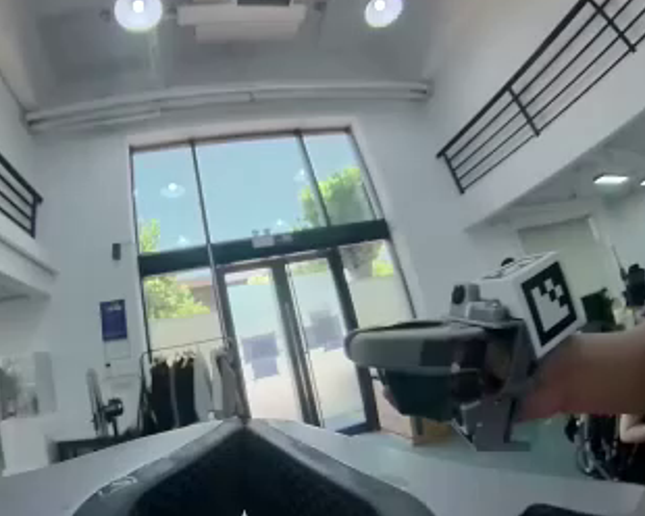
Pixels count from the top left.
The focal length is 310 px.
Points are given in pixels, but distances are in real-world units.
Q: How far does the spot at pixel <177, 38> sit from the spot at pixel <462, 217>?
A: approximately 558 cm
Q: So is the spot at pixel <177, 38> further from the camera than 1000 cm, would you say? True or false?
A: false
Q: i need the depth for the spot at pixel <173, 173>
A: approximately 446 cm
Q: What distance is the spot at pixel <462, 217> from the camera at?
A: approximately 559 cm
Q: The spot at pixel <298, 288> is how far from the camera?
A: approximately 459 cm
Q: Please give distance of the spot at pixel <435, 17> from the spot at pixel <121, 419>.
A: approximately 798 cm
